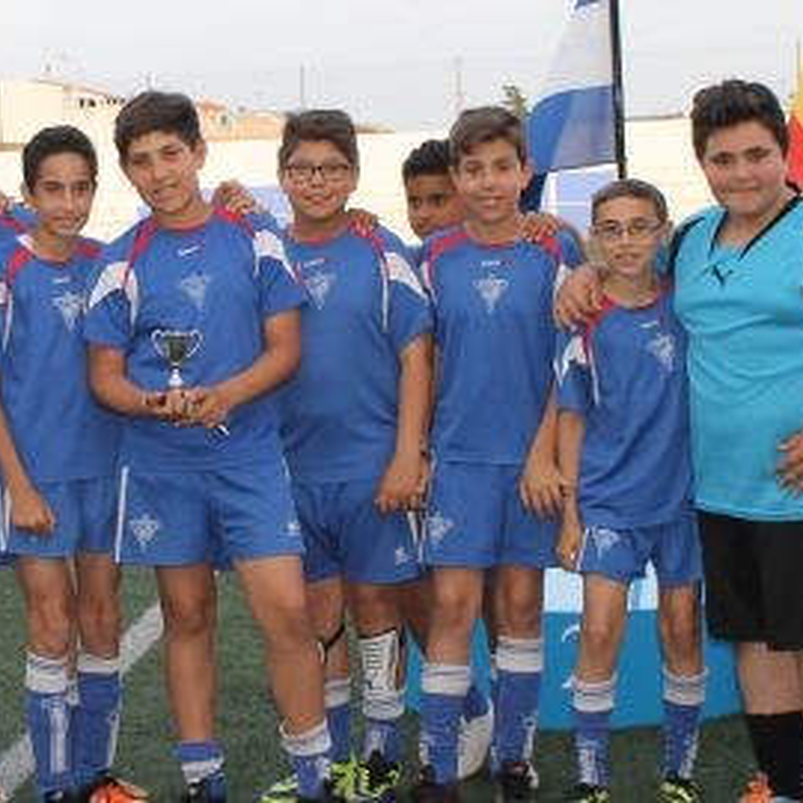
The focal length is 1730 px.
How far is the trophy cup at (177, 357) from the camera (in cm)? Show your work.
Edge pixels: (176, 328), (176, 389)
Real size ≈ 14.3 cm
Size in pixels = 389 - 328 = 61 px
Depth = focal length * real size / size in pixels = 1730 * 14.3 / 61 = 405.6 cm
